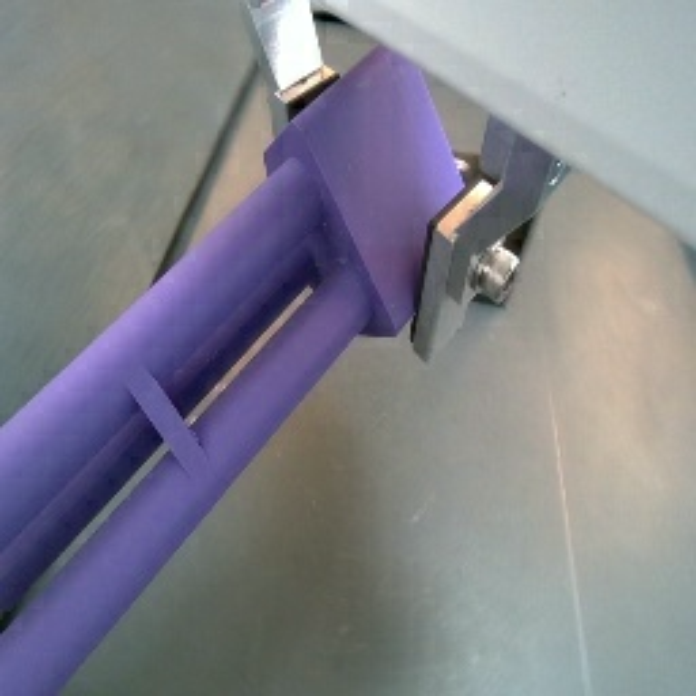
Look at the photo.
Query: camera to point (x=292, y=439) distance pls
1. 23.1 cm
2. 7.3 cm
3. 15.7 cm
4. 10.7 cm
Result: 1
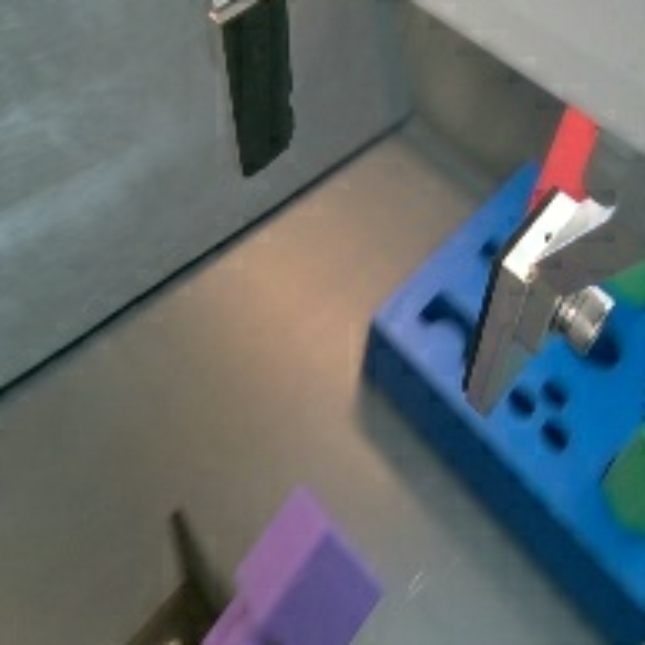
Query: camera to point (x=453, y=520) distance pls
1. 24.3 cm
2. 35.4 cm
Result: 2
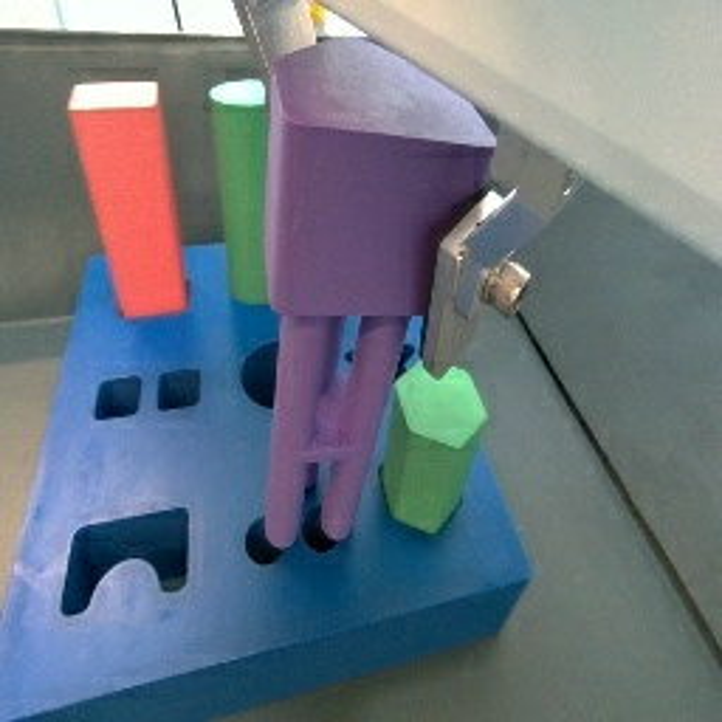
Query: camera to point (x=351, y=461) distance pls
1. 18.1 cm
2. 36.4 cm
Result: 1
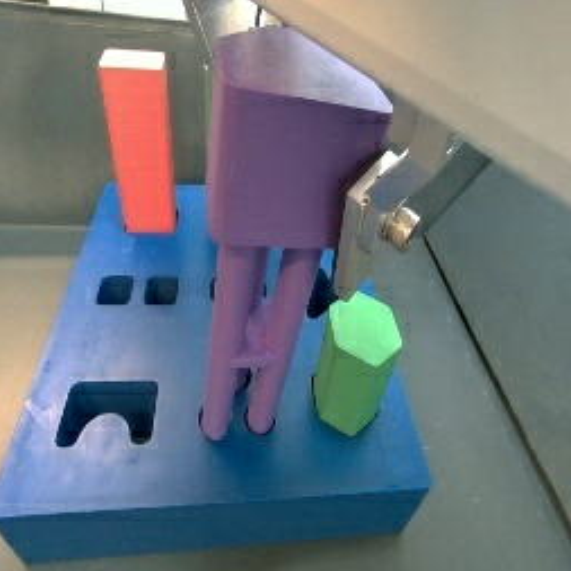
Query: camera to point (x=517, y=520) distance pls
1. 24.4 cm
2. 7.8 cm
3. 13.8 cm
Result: 1
